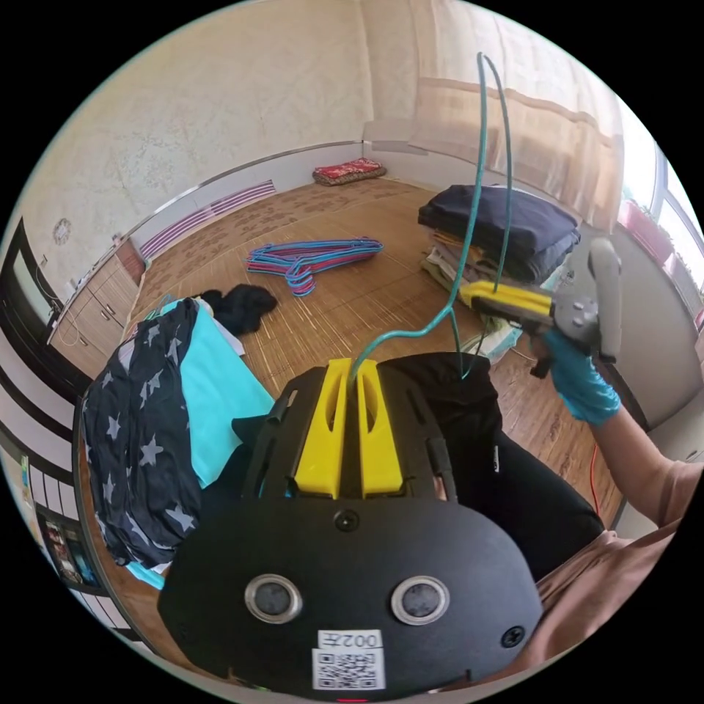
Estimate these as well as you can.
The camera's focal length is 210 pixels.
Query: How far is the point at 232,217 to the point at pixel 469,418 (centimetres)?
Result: 232.0
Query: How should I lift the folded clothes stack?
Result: Support it from underneath, keeping it level.
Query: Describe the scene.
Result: A person wearing a blue glove is using yellow-jawed grippers, one of which holds a teal hanger. Around them are a bundle of hangers, a stack of folded fabric, and loose clothes, including a dark one with grey stars. A window with sheer curtains is on the right, and a red cushion sits near the far wall.
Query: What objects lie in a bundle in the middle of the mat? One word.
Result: Hangers
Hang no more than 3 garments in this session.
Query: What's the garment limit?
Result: The limit is 3 garments.
